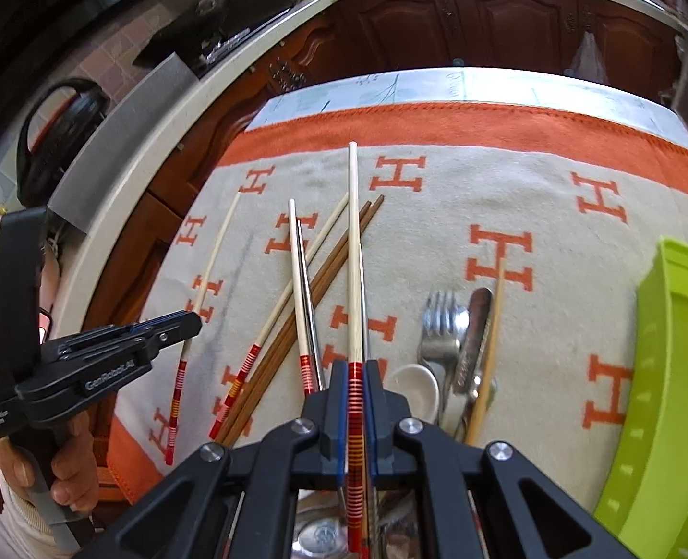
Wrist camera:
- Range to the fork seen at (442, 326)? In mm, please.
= 160
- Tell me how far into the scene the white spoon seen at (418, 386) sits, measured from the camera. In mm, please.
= 141
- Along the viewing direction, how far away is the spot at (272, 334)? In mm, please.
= 221
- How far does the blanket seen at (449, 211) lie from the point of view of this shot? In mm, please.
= 205
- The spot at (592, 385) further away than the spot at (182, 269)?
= No.
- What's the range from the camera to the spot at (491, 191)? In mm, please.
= 198
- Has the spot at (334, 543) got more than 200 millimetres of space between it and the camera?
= No.
